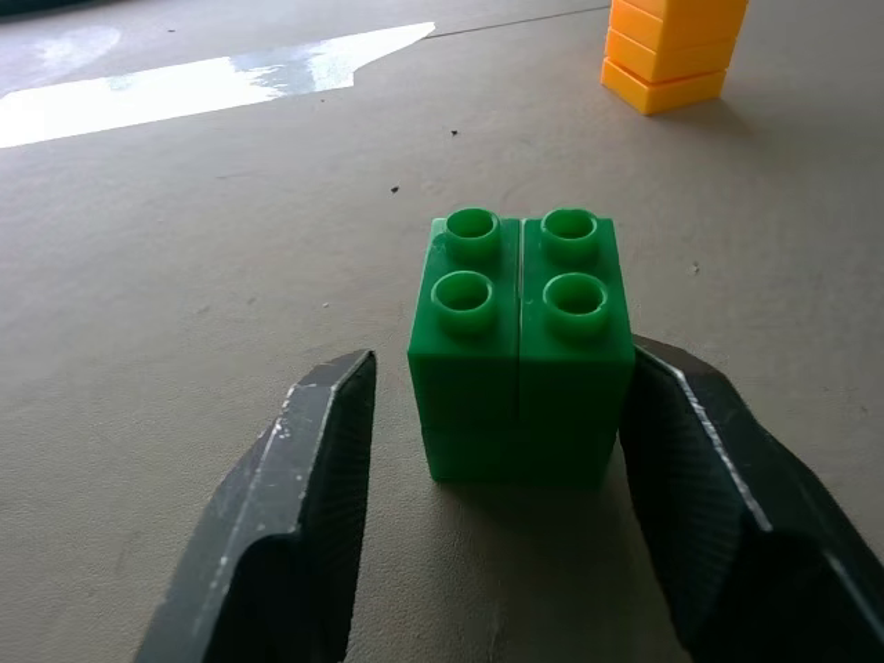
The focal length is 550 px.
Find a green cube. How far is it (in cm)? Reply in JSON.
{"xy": [520, 343], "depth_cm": 8.1}
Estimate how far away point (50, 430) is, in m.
0.12
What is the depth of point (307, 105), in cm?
22.3
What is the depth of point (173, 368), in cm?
12.9
